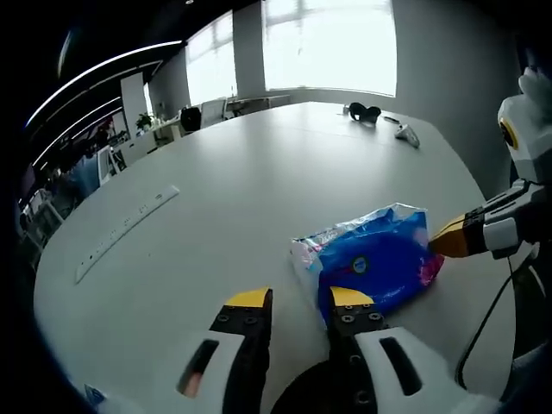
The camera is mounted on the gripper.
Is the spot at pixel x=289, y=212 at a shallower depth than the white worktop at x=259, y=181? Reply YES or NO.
YES

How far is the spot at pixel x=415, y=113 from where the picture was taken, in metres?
The spot at pixel x=415, y=113 sits about 1.404 metres away.

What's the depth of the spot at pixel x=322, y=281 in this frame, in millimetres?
I'd estimate 123 millimetres.

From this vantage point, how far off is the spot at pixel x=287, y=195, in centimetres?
26.3 centimetres from the camera.

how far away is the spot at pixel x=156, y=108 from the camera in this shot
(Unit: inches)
Estimated at 147.2 inches.

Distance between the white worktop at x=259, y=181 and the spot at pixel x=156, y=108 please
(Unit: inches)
Around 246.4 inches, point to point.

